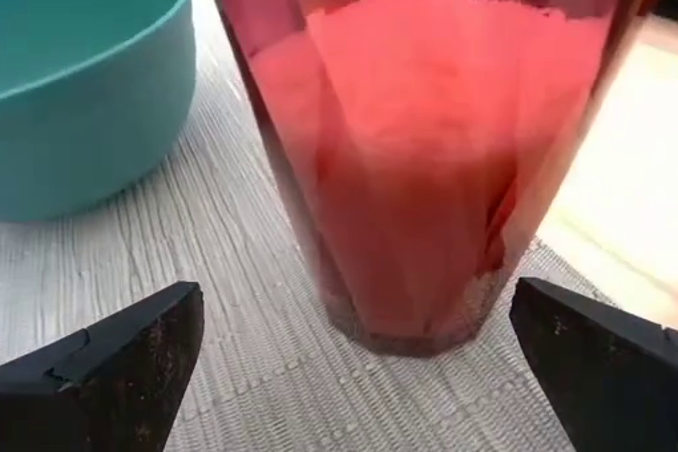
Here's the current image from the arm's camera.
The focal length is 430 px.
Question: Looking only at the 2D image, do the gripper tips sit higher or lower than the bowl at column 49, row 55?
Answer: lower

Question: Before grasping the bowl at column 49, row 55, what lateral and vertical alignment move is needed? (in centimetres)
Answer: left 15.6, then up 5.6

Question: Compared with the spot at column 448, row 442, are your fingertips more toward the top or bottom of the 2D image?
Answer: top

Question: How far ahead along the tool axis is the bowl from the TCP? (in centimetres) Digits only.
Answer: 14.9

